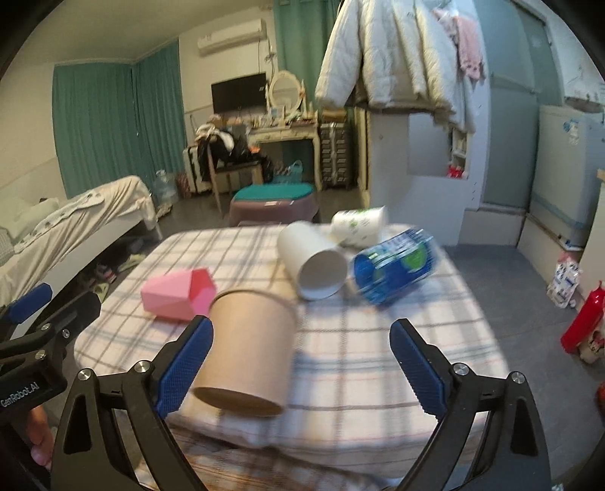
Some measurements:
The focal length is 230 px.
measured depth of the table at (378,358) = 21 cm
distance from camera to the pink faceted cup = 24 cm
pixel (426,229) camera distance = 126 cm
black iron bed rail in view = no
distance from camera to the white cup at (311,260) = 26 cm
pixel (403,158) ↔ the blue printed cup at (395,266) distance = 107 cm
